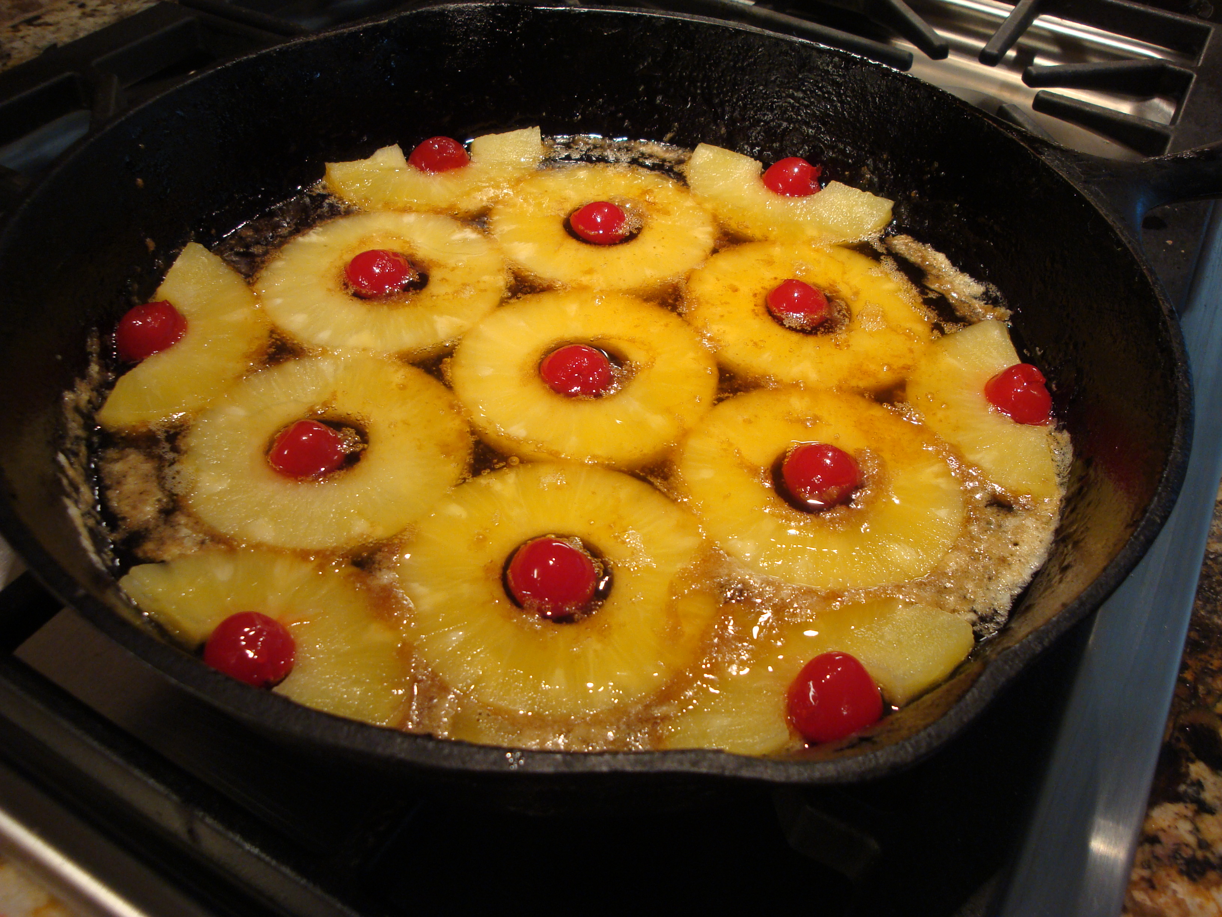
The pineapple ring at column 529, row 641 is how far from the camera, in centimeters? Return JSON.
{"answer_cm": 27.1}
The red cherry at column 833, row 698 is how far from the camera, in centimeters? Return JSON.
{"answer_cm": 25.0}
The spot at column 355, row 223 is how far from the camera, in centimeters? Return JSON.
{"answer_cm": 39.8}
The spot at column 656, row 238 is how far from the camera, in centimeters? Return JSON.
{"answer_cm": 40.2}
The spot at column 1198, row 740 is how far from the camera, in centimeters? Return JSON.
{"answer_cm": 28.0}
The spot at column 598, row 479 is how far from the camera, in centimeters? Return JSON.
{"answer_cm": 31.3}
